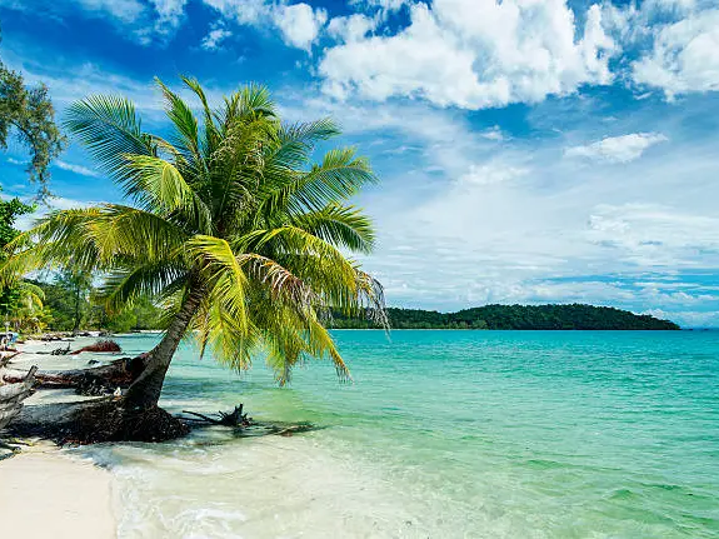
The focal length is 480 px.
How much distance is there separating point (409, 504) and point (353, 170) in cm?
594

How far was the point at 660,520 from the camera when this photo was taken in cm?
637

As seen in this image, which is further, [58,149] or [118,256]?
[58,149]

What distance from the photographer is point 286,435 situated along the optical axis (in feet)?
32.4

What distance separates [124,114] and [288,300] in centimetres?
456

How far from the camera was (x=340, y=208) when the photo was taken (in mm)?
9137

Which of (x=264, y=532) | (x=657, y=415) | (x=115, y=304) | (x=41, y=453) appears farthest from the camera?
(x=657, y=415)

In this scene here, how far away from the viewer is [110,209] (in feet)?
25.1

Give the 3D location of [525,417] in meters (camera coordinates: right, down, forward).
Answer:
(4.75, 4.22, 13.91)

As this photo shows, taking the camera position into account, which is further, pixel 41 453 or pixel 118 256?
pixel 118 256

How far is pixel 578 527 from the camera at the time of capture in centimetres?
601

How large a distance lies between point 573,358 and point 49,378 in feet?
133

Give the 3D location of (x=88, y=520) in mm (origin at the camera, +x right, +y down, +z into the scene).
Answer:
(-2776, 2568, 4924)

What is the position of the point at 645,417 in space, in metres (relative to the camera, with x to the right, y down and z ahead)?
(8.41, 4.33, 14.31)

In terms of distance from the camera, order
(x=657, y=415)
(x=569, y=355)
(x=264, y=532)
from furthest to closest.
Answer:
(x=569, y=355) → (x=657, y=415) → (x=264, y=532)

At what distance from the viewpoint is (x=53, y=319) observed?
237 feet

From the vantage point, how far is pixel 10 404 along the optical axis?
6.62 m

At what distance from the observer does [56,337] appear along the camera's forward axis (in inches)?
2326

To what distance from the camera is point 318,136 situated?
33.2 feet

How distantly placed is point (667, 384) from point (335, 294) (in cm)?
2124

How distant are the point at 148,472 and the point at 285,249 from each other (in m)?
4.18

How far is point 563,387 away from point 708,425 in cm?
883

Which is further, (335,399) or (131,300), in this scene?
(335,399)
